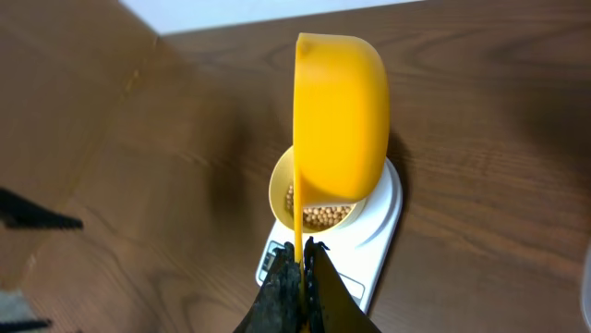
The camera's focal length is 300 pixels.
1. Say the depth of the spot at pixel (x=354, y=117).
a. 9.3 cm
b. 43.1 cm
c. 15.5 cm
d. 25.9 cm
a.
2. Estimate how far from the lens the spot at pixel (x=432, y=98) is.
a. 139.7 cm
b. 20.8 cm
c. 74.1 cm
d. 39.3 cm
d.
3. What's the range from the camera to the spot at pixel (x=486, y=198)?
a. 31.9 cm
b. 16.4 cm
a.
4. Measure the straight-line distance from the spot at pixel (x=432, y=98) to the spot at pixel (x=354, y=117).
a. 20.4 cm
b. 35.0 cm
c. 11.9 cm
b.
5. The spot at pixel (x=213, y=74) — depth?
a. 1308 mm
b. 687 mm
b.
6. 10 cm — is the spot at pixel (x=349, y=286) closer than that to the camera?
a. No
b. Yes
a.
